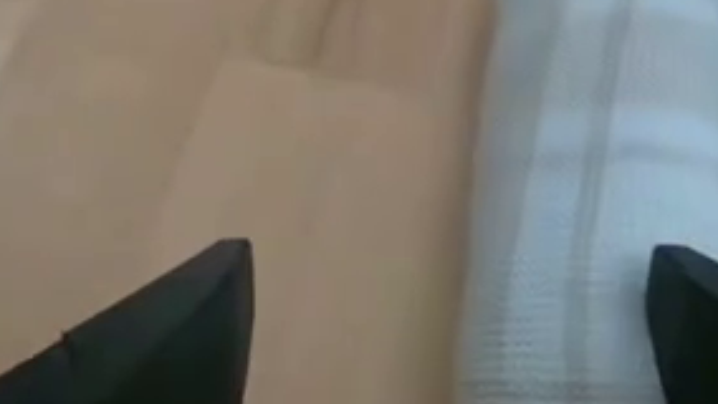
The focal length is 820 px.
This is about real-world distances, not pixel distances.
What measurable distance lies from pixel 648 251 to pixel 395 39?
3.61 inches

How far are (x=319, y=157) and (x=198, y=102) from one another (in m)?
0.03

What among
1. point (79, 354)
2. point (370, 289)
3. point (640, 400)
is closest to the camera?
point (79, 354)

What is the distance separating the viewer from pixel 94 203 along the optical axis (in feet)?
0.56

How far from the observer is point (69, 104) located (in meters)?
0.18

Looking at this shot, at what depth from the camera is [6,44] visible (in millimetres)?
188

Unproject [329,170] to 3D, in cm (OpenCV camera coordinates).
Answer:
(-0.6, -0.7, 17.5)

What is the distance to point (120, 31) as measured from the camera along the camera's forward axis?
0.19 m

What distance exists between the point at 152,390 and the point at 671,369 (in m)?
0.06

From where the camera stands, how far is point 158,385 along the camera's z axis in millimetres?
73

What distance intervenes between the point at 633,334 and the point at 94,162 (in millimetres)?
116

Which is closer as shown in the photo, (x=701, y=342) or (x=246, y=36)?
(x=701, y=342)

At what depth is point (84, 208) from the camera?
0.17m

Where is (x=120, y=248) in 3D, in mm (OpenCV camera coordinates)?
(-48, 9, 167)

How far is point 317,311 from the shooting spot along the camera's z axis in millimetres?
162

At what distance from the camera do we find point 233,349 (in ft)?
0.32

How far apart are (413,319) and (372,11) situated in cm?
7.6

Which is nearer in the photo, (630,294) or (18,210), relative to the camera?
(630,294)

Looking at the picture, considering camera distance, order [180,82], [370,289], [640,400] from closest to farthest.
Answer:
[640,400], [370,289], [180,82]

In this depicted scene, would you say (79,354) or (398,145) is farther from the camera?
(398,145)

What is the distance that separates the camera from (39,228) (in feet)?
0.56

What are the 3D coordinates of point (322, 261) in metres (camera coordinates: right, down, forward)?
(-0.007, 0.012, 0.166)
